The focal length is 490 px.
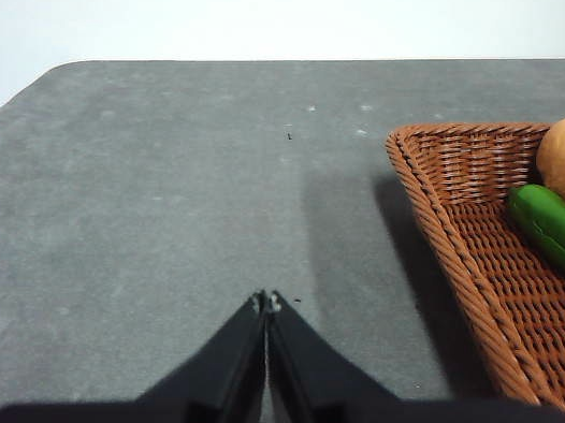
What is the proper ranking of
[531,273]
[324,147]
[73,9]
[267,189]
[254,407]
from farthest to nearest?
[73,9], [324,147], [267,189], [531,273], [254,407]

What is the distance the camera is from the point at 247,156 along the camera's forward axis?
47.2 cm

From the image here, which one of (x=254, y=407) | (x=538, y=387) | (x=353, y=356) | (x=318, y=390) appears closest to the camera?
(x=318, y=390)

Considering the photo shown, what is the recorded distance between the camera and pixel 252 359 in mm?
102

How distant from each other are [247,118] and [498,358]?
410 mm

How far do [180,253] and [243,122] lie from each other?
0.241 meters

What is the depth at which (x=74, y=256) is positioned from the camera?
336mm

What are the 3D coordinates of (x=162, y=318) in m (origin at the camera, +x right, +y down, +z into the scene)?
(-0.071, 0.063, 0.288)

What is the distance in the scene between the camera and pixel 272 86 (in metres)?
0.650

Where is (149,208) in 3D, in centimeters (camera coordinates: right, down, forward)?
(-10.7, -0.2, 38.9)

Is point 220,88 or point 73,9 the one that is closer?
point 220,88

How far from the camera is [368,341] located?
0.276 metres

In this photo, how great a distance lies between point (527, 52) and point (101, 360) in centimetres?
76.6

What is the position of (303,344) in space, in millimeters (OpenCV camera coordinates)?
(4, 27, 99)

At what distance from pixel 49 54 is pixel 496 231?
659mm

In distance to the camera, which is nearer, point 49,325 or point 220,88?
point 49,325

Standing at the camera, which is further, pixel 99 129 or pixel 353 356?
pixel 99 129

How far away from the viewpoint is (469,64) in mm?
732

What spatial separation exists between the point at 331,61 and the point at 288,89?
0.144 metres

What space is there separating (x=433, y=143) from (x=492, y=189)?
2.37 inches

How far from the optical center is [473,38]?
0.748 metres

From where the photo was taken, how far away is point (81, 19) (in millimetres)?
690

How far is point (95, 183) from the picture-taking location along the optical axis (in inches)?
16.60
